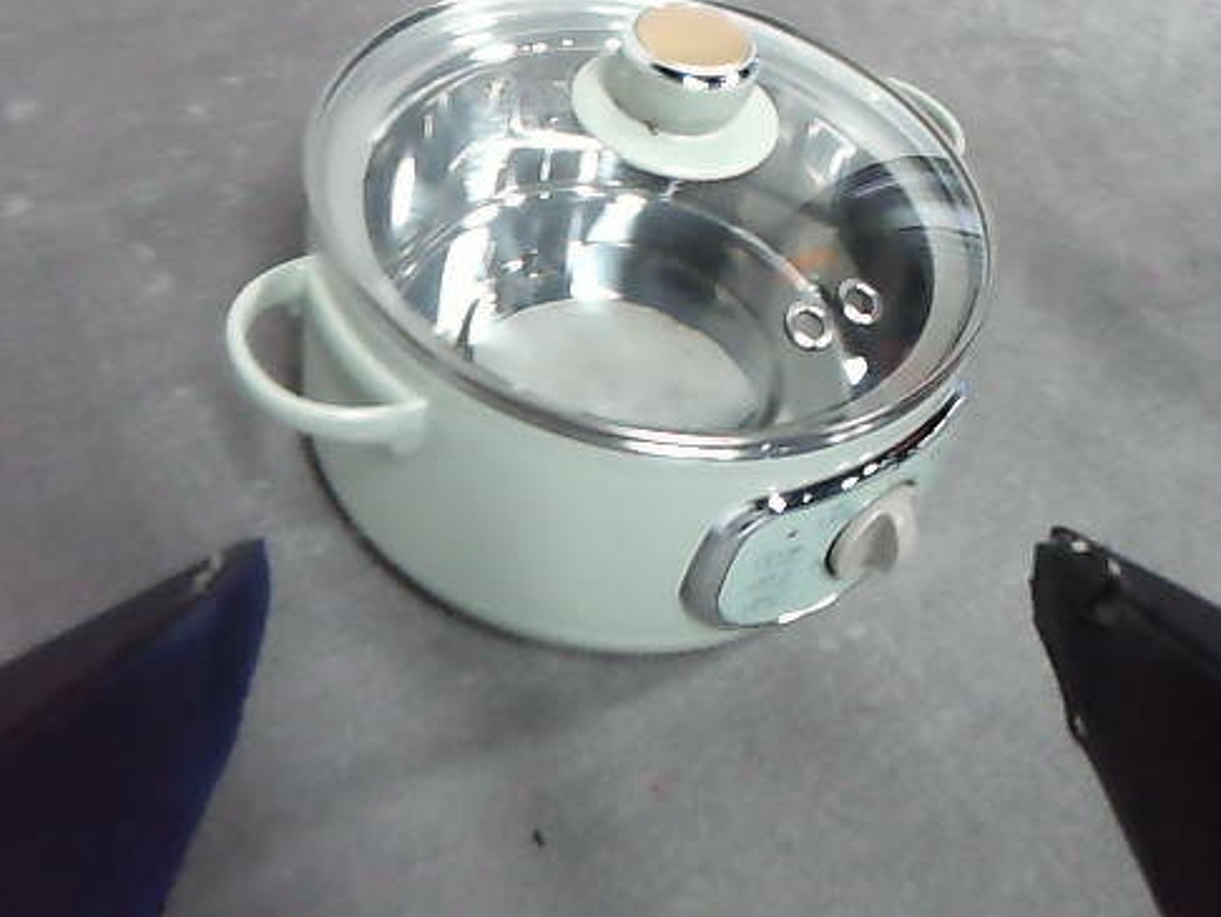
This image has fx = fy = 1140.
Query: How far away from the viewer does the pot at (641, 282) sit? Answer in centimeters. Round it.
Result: 51cm, roughly.
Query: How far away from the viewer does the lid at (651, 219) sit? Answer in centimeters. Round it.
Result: 49cm, roughly.
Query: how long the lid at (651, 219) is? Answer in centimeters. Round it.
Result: 24cm, roughly.
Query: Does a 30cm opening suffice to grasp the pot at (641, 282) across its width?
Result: Yep.
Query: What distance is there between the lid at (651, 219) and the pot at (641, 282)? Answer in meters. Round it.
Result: roughly 0.04m
